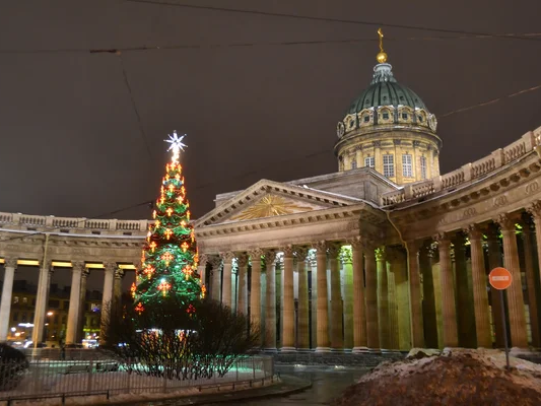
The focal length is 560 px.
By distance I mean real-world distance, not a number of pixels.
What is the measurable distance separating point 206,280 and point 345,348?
16548 millimetres

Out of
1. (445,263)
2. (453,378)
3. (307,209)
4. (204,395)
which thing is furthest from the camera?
(307,209)

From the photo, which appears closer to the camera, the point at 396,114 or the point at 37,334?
the point at 37,334

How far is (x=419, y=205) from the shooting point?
37.6 metres

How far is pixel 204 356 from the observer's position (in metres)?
22.2

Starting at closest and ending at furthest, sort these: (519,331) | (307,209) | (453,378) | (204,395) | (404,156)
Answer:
(453,378) < (204,395) < (519,331) < (307,209) < (404,156)

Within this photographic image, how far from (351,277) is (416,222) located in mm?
8510

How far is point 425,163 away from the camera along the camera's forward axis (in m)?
65.3

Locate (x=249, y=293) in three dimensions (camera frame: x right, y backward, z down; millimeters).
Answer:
(-2061, -53840, 8768)

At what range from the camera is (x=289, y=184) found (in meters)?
43.0

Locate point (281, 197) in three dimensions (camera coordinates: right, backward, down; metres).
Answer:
(0.87, -43.91, -0.44)

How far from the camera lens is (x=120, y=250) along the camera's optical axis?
52.7 m

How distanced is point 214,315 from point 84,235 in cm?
3107

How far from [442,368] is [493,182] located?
776 inches

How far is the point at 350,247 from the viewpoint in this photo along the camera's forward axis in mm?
45141

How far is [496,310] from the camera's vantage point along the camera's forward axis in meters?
35.0

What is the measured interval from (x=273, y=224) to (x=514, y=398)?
33027 millimetres

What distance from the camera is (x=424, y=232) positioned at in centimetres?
3805

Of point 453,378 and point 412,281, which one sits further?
point 412,281

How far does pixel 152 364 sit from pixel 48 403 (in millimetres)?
5863

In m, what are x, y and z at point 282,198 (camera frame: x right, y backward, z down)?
(0.95, -43.88, -0.36)

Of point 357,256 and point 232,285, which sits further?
point 232,285

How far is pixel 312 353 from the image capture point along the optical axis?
39991 mm
